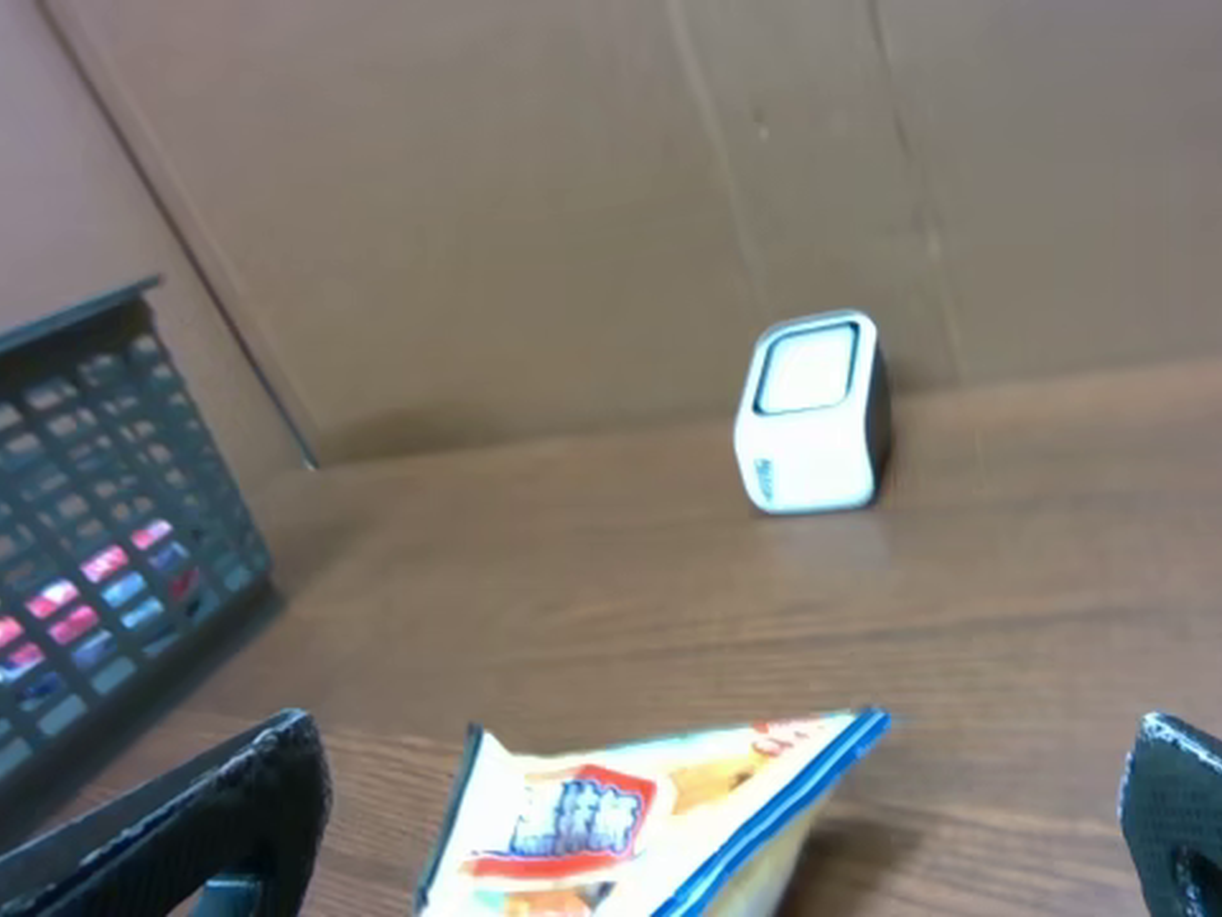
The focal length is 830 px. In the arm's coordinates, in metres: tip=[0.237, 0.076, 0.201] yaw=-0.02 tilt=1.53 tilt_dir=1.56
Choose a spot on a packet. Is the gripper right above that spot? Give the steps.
Packet: pixel (658, 826)
Where the gripper would land: below the picture
Gap right in the picture: about -0.075 m
Gap up in the picture: about 0.129 m
Picture right, in the arm's axes = (cos(yaw), sin(yaw)) = (cos(-0.02), sin(-0.02)) = (1.000, -0.020)
Picture up, in the arm's axes = (-sin(yaw), cos(yaw)) = (0.020, 1.000)
Move = gap right * picture right + gap up * picture up = -0.075 * (1.000, -0.020) + 0.129 * (0.020, 1.000) = (-0.072, 0.131) m
Target = tip + move = (0.237, 0.076) + (-0.072, 0.131) = (0.165, 0.207) m
Length of the move = sqrt((-0.072)^2 + 0.131^2) = 0.149 m
Lined up (within 0.02 m)? 0.149 >= 0.02, so no
